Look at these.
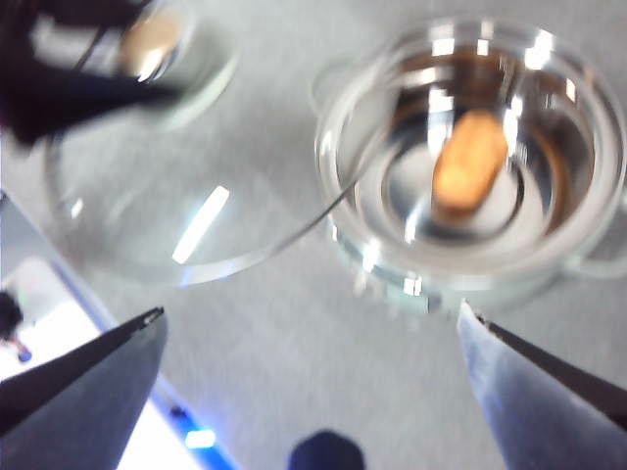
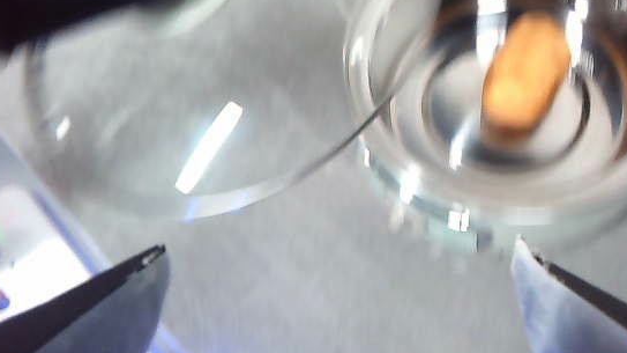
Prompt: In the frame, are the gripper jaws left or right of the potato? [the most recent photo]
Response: left

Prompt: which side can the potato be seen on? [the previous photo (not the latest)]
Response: right

